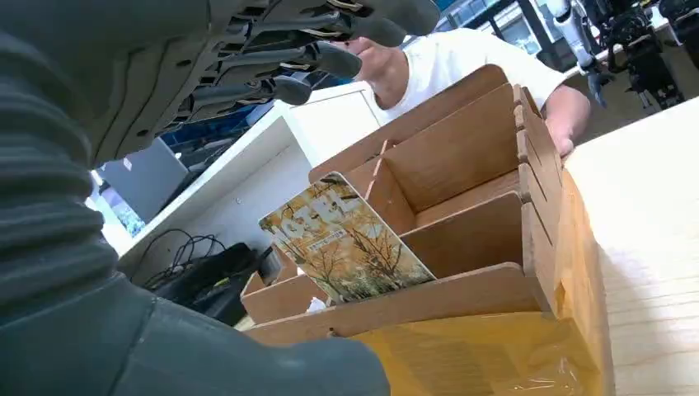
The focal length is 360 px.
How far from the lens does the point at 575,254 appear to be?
0.154m

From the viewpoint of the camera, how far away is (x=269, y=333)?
0.200 m

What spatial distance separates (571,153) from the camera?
1.504 ft

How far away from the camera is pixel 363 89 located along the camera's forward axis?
1.946 ft

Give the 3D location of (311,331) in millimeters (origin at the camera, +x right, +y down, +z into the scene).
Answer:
(-24, 64, 179)

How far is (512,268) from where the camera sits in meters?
0.113

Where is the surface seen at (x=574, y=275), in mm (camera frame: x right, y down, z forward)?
(83, 27, 135)

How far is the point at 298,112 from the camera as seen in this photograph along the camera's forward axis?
17.88 inches

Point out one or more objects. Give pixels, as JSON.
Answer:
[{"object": "card", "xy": [343, 238]}]

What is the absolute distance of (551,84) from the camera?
2.153ft

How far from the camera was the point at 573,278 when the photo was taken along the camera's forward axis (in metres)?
0.134
